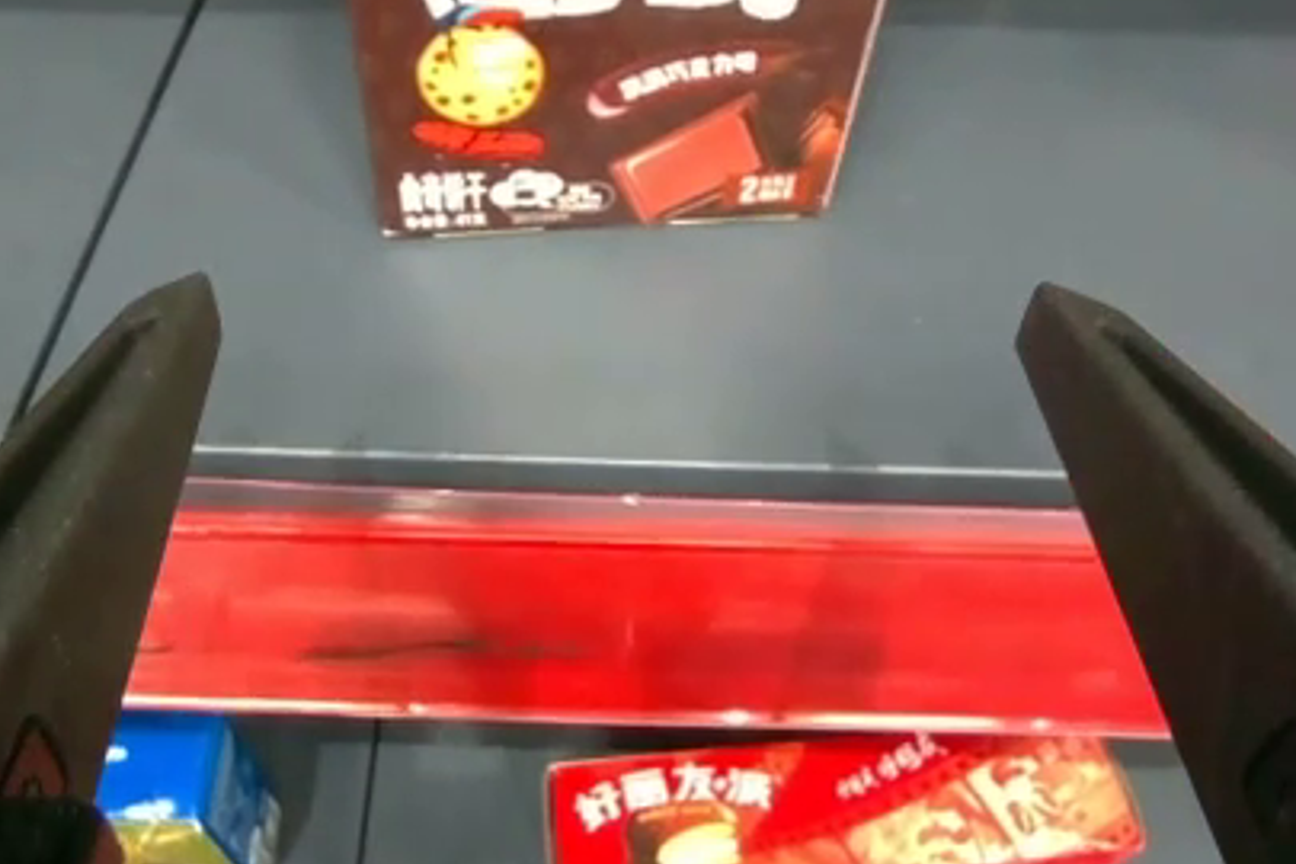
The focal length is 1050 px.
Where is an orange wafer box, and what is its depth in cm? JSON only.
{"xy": [916, 814], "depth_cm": 43.6}
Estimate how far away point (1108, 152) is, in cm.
23.0
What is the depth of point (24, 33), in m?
0.259
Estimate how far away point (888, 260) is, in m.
0.210
